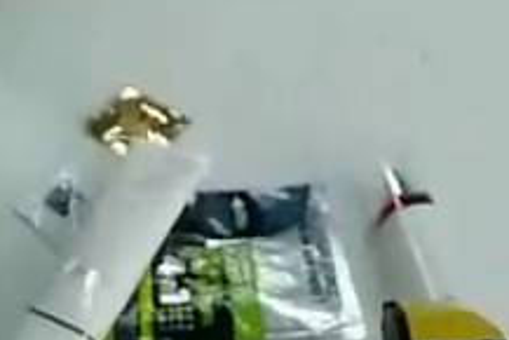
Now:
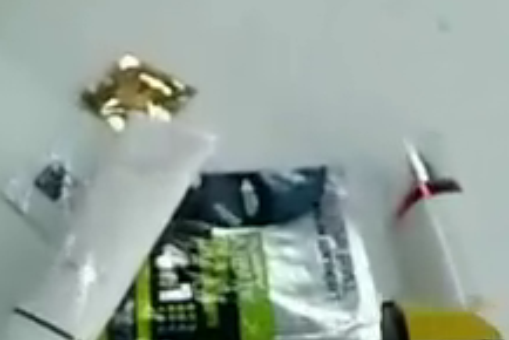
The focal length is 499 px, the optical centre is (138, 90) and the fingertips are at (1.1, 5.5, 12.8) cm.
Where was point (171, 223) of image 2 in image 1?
[170, 236]
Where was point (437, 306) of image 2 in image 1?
[434, 306]
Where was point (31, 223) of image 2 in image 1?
[42, 236]
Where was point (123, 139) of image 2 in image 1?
[125, 162]
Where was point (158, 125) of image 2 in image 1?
[157, 149]
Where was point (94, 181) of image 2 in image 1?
[101, 199]
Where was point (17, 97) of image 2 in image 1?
[25, 124]
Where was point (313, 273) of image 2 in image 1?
[298, 278]
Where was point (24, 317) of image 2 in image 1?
[39, 316]
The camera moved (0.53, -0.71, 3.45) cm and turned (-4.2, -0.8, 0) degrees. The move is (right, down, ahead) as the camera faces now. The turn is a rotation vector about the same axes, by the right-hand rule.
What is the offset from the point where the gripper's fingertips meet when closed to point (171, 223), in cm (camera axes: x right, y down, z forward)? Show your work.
In image 1: (170, 236)
Lens distortion: small
Without the rotation = (170, 236) rotated by (4.2, 0.8, 0) degrees = (176, 197)
Parallax in y = 197 - 223 = -26 px
Pixels from centre = 197 - 90 = 107 px
Depth = (focal length * move down - pixels from centre * move ahead) / parallax = (499 * (-0.71) - 107 * 3.45) / (-26) = (-354.29 - 369.15) / (-26) = -723.44 / (-26) = 27.8 cm
Right of the camera: about 1.9 cm
Down from the camera: about 7.7 cm
From the fingertips = (right, down, depth) - fingertips = (1.9, 7.7, 27.8) - (1.1, 5.5, 12.8) = (0.8, 2.2, 15.0) cm
Between the fingers? no
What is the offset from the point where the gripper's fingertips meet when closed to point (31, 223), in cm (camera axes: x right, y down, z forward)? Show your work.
In image 1: (42, 236)
Lens distortion: small
Without the rotation = (42, 236) rotated by (4.2, 0.8, 0) degrees = (51, 197)
Parallax in y = 197 - 223 = -26 px
Pixels from centre = 197 - 90 = 107 px
Depth = (focal length * move down - pixels from centre * move ahead) / parallax = (499 * (-0.71) - 107 * 3.45) / (-26) = (-354.29 - 369.15) / (-26) = -723.44 / (-26) = 27.8 cm
Right of the camera: about -6.2 cm
Down from the camera: about 7.8 cm
From the fingertips = (right, down, depth) - fingertips = (-6.2, 7.8, 27.8) - (1.1, 5.5, 12.8) = (-7.3, 2.3, 15.0) cm
Between the fingers? no
